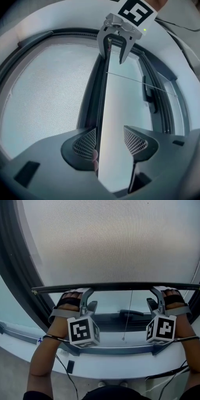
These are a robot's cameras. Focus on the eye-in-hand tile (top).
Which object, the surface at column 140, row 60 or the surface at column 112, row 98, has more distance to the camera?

The surface at column 140, row 60

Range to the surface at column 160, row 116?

About 14.4 cm

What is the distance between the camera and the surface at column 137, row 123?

About 17.9 cm

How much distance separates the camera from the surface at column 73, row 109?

About 17.7 cm

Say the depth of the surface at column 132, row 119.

About 18.3 cm

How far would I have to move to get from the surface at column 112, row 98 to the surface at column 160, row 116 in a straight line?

About 20.1 cm

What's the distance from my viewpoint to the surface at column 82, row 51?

About 31.1 cm

